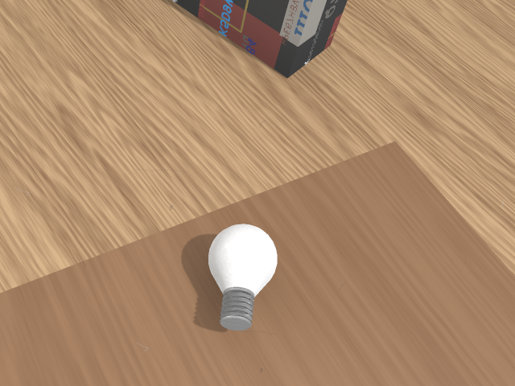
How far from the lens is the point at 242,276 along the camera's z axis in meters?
0.233

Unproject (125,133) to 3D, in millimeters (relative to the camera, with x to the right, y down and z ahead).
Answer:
(-73, -33, 300)

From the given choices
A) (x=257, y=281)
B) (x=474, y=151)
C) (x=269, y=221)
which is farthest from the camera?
(x=474, y=151)

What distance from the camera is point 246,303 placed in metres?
0.229

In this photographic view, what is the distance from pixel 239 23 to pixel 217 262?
181 mm

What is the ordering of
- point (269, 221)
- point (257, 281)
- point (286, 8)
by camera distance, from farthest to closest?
point (286, 8), point (269, 221), point (257, 281)

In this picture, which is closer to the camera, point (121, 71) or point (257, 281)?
point (257, 281)

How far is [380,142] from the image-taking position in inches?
13.26

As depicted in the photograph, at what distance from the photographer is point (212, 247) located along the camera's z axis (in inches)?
9.59

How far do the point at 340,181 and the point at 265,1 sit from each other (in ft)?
0.391

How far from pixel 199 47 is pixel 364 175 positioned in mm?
137

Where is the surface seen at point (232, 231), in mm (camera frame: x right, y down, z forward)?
(-11, 17, 241)

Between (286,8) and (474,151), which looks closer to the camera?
(286,8)

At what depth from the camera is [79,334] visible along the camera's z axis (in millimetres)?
229

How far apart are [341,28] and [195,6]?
10.9cm

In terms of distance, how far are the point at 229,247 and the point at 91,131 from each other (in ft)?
0.375

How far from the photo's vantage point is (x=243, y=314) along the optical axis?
0.226 m

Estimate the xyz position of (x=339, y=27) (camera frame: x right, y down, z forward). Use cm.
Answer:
(6.1, -12.2, 40.1)

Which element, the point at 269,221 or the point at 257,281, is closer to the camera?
the point at 257,281

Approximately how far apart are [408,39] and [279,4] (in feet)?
0.435

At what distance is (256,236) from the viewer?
0.239 m

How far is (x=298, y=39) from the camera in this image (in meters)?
0.331

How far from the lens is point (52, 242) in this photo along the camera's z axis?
25.3 centimetres
